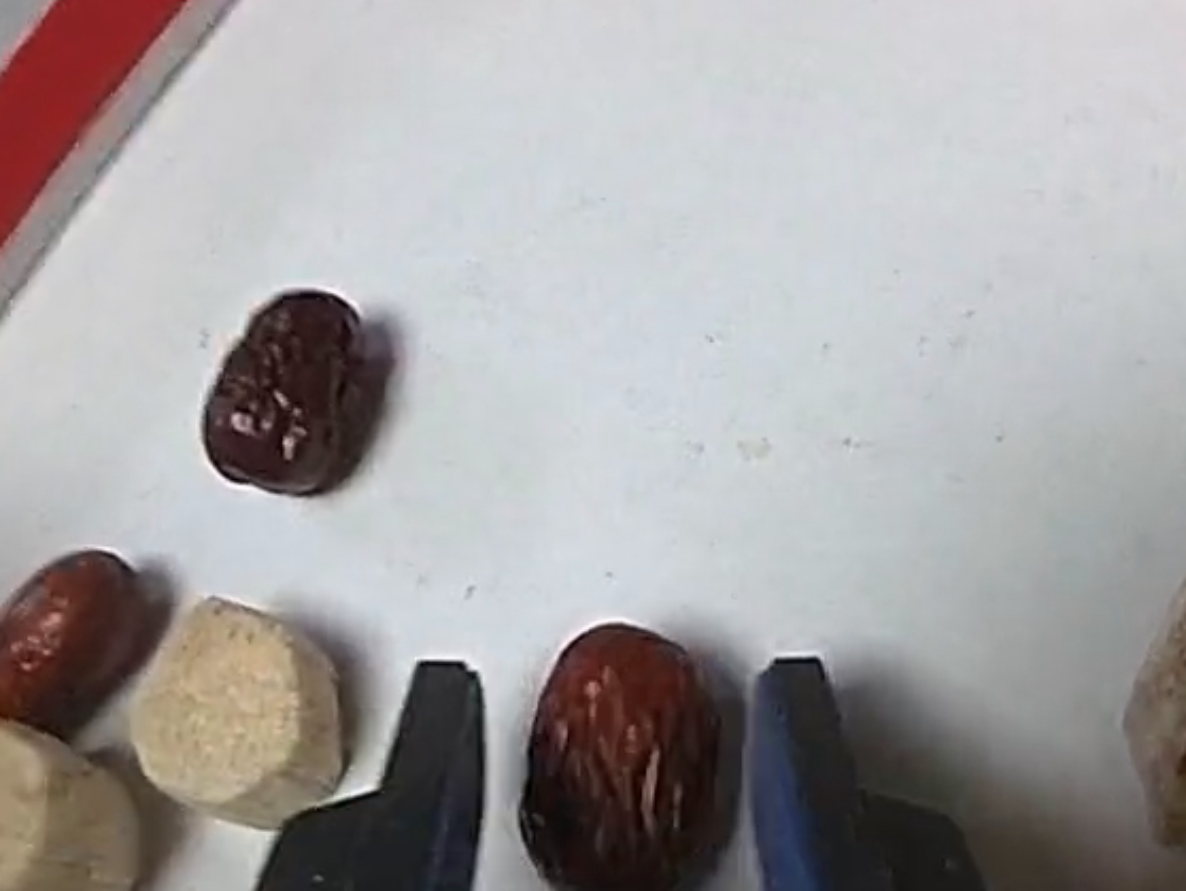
xyz of the dark red wrinkled date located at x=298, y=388 relative to the camera, in mm, axes x right, y down, z forward.
[-37, 1, 156]
